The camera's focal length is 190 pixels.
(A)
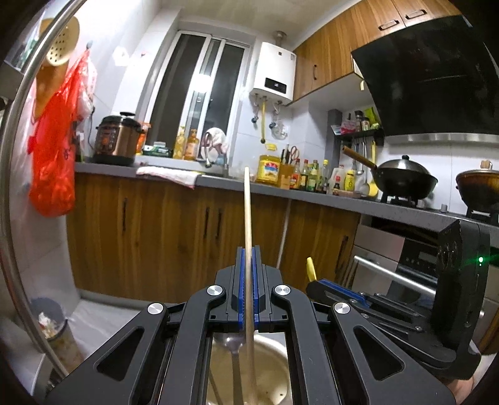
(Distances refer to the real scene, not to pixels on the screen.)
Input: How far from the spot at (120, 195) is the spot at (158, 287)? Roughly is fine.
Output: about 51 cm
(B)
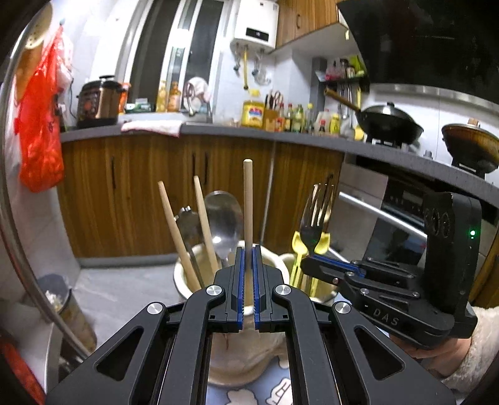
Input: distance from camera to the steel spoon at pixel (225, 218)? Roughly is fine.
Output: about 15 cm
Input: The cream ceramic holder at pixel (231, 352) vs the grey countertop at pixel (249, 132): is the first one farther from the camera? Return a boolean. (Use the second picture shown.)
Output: false
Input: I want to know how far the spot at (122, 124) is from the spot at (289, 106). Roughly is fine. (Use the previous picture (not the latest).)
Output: about 133 cm
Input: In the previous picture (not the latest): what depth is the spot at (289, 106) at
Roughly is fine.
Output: about 151 cm
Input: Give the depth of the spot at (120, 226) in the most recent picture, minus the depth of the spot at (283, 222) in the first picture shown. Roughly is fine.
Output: -23 cm
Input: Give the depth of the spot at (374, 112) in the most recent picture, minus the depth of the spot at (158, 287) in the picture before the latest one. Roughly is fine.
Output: -27 cm
